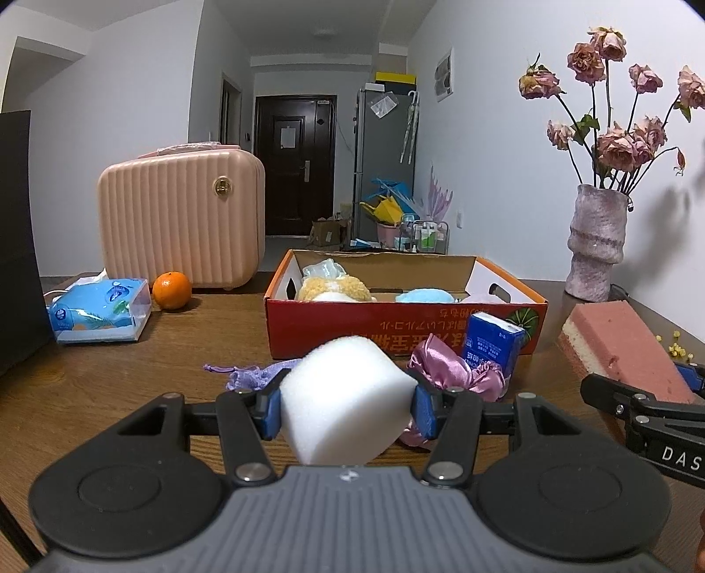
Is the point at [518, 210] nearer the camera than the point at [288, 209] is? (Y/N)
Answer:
Y
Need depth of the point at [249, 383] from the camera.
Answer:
0.25 meters
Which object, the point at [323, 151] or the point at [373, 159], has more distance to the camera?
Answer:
the point at [323, 151]
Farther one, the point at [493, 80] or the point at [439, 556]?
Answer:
the point at [493, 80]
